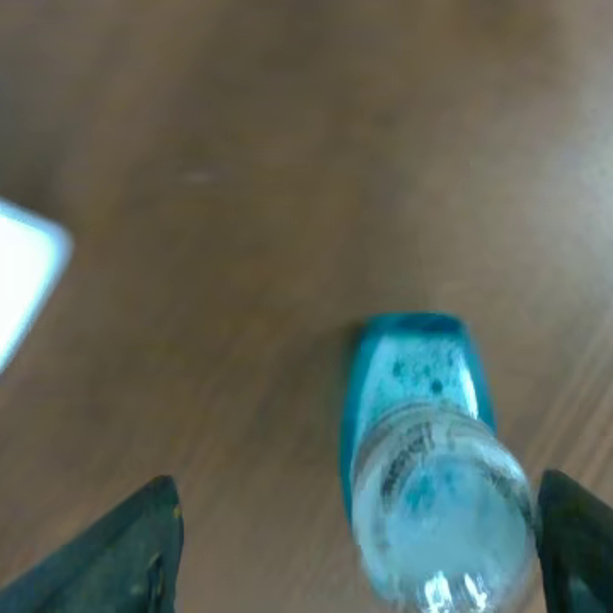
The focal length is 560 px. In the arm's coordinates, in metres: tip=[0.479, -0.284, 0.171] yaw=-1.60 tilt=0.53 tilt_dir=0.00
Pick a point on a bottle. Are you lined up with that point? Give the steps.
Bottle: at (435, 482)
Where the gripper would land: (356, 503)
Error right in the picture: about 0.013 m
Error up in the picture: about 0.004 m
Picture right, in the arm's axes = (cos(yaw), sin(yaw)) = (cos(-1.60), sin(-1.60)) = (-0.029, -1.000)
Picture up, in the arm's axes = (-sin(yaw), cos(yaw)) = (1.000, -0.029)
Move = error right * picture right + error up * picture up = 0.013 * (-0.029, -1.000) + 0.004 * (1.000, -0.029) = (0.004, -0.013) m
New position = tip + move = (0.479, -0.284) + (0.004, -0.013) = (0.483, -0.297) m
Distance to move = sqrt(0.004^2 + (-0.013)^2) = 0.014 m
Lined up (within 0.02 m)? 0.014 < 0.02, so yes
